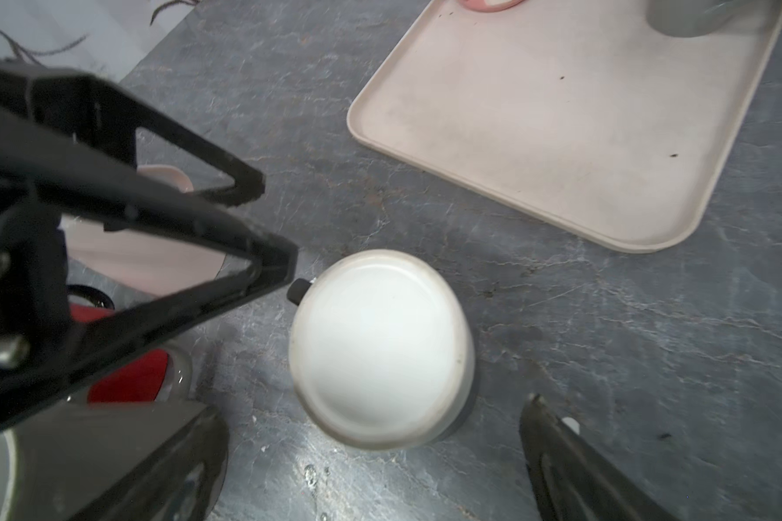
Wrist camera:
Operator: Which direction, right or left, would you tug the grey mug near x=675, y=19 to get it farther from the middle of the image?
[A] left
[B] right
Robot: B
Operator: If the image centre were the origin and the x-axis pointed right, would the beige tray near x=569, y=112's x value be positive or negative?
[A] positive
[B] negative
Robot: A
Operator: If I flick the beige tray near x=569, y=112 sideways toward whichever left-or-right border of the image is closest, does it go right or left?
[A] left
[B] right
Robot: B
